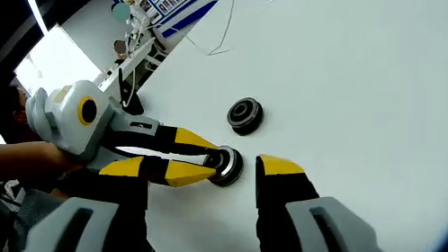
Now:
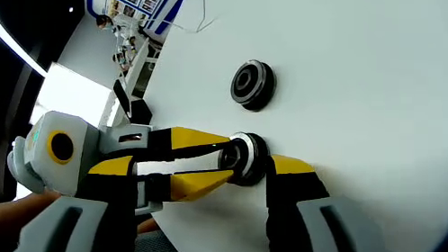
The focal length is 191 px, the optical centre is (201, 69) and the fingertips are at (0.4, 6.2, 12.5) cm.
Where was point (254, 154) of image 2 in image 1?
[233, 164]
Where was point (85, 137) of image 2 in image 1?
[105, 111]
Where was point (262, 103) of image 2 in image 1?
[248, 131]
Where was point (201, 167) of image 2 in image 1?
[191, 161]
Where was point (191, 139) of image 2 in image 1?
[190, 139]
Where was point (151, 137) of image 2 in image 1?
[159, 129]
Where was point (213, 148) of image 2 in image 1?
[204, 151]
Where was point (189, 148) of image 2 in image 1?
[187, 145]
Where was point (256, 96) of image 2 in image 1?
[246, 125]
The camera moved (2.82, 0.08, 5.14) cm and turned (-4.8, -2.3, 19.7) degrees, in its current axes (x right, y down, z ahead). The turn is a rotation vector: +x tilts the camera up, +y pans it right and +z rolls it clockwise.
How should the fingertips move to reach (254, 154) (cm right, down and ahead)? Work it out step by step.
In image 1: (233, 164)
Lens distortion: too large to triangulate
Depth by eye ≈ 11.9 cm
Right of the camera ≈ 3.7 cm
Down from the camera ≈ 5.9 cm
Offset = (right, down, depth) − fingertips = (3.7, 5.9, 11.9) − (0.4, 6.2, 12.5) = (3.3, -0.3, -0.6) cm
Between the fingers? maybe
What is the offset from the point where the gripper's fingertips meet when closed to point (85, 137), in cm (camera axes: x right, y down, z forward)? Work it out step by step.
In image 1: (105, 111)
Lens distortion: too large to triangulate
Depth by eye ≈ 13.3 cm
Right of the camera ≈ -9.8 cm
Down from the camera ≈ 5.8 cm
Offset = (right, down, depth) − fingertips = (-9.8, 5.8, 13.3) − (0.4, 6.2, 12.5) = (-10.2, -0.4, 0.8) cm
Between the fingers? no
